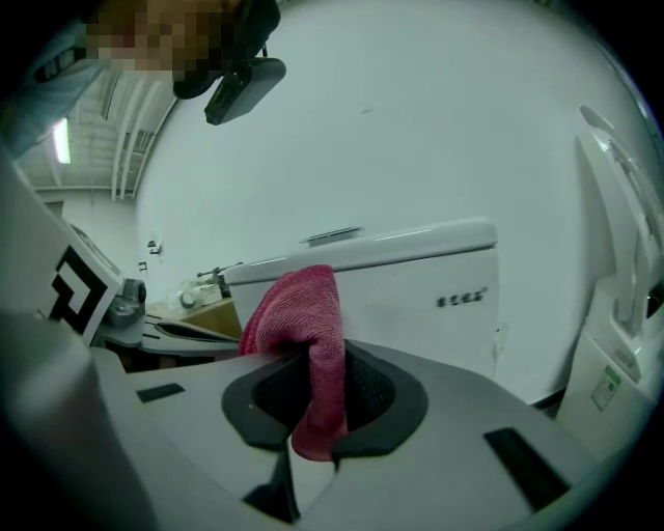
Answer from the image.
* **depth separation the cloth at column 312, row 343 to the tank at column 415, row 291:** 4.8 cm
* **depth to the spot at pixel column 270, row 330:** 8.7 cm
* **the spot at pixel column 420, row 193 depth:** 28.4 cm
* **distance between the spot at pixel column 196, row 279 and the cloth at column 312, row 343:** 64.0 cm
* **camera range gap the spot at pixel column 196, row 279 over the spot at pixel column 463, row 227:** 37.4 cm
